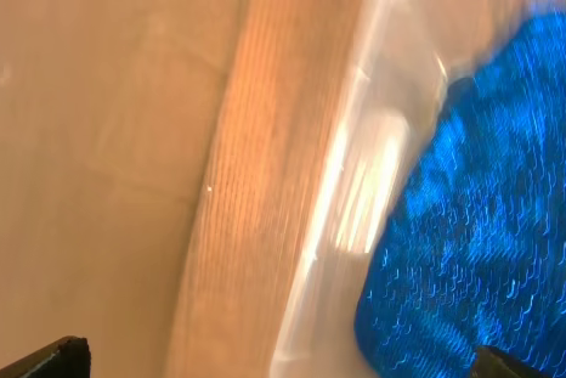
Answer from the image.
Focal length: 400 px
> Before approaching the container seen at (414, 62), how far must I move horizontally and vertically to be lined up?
84 mm right and 53 mm up in the gripper frame.
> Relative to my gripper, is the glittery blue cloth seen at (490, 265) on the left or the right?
Right.
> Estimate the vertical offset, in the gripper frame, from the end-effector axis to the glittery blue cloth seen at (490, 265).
The TCP, moving up or down in the gripper's frame to center on the glittery blue cloth seen at (490, 265), needs to go 24 mm down.
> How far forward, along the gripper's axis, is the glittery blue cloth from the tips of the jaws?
Something like 79 mm.
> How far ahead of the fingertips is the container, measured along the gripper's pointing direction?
187 mm or so.
